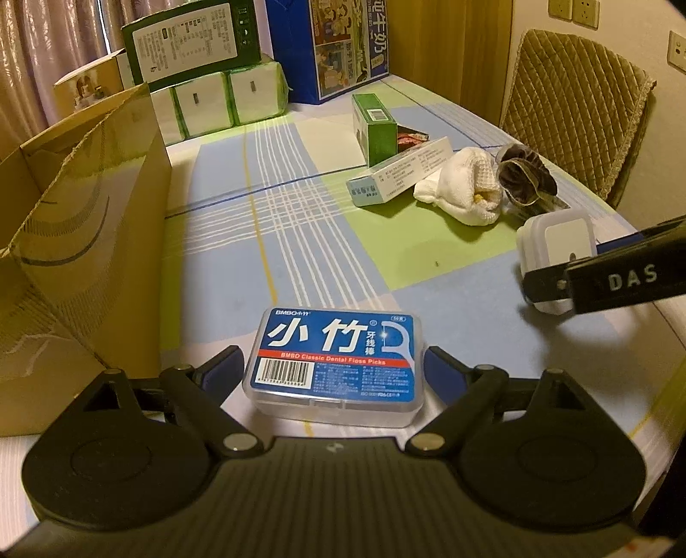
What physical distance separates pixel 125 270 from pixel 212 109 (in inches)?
14.49

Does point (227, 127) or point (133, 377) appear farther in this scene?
point (227, 127)

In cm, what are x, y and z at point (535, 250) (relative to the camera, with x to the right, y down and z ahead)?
(12.2, -1.2, 16.6)

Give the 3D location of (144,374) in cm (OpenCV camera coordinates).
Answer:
(-10.8, 5.9, 15.2)

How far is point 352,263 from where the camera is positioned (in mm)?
235

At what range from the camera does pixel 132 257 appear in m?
0.18

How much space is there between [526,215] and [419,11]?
27.12 inches

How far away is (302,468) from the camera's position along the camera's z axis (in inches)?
2.08

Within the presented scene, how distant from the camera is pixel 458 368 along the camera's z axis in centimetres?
10.6

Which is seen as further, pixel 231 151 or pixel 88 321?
pixel 231 151

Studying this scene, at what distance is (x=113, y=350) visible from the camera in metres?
0.12

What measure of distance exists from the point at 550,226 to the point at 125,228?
0.890 ft

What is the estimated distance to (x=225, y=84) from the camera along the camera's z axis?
0.41 meters

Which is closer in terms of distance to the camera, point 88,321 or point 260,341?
point 88,321

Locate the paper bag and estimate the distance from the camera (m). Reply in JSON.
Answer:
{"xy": [77, 241], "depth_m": 0.113}

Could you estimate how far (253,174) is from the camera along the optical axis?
0.34 m

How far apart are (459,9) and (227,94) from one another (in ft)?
2.26

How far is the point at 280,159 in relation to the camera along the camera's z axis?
36.4cm
